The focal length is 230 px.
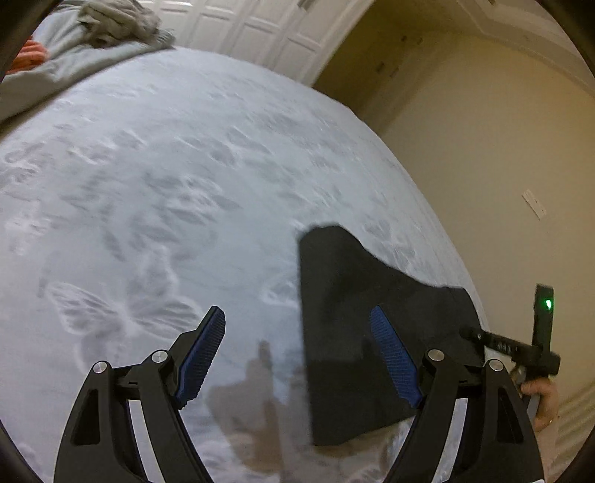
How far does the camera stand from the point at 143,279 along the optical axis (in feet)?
0.518

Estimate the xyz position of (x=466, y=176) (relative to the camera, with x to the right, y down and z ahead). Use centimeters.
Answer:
(143.7, -63.3, 151.7)

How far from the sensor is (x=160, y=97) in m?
0.353

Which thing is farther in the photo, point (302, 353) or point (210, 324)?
point (302, 353)

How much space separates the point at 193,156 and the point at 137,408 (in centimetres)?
30.7

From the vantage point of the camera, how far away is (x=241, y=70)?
796 mm

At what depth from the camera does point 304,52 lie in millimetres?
1431

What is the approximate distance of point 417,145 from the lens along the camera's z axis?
6.724 ft

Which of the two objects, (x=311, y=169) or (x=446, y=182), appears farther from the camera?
(x=446, y=182)

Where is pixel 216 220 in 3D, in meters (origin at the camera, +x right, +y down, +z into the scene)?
(-0.089, -0.032, 0.236)

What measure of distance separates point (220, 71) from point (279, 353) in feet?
3.147

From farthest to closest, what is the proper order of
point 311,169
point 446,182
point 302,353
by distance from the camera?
point 446,182
point 311,169
point 302,353

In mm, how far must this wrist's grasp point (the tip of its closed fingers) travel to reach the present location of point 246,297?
84

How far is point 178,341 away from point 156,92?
1.860 feet

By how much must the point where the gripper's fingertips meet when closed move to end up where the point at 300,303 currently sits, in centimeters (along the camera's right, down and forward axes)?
(0.1, 1.8, 9.4)

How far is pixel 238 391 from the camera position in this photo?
0.145 m

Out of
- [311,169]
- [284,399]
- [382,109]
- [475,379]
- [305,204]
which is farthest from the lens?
[382,109]

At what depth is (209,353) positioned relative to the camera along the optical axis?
9.1cm

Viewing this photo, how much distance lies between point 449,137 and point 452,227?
3.008 ft

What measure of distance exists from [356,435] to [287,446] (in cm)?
6.8

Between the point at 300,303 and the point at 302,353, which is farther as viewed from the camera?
the point at 300,303

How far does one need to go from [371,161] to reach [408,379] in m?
0.712

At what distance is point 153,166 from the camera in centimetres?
23.4

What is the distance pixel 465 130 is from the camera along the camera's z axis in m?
1.510

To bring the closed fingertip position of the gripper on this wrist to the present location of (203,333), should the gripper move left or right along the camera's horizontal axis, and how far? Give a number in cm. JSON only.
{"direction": "left", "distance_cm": 4.0}

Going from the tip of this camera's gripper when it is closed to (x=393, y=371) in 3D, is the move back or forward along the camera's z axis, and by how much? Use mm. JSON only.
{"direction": "back", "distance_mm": 49}

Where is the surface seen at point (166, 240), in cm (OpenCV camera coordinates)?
(-12.4, -0.9, 19.0)
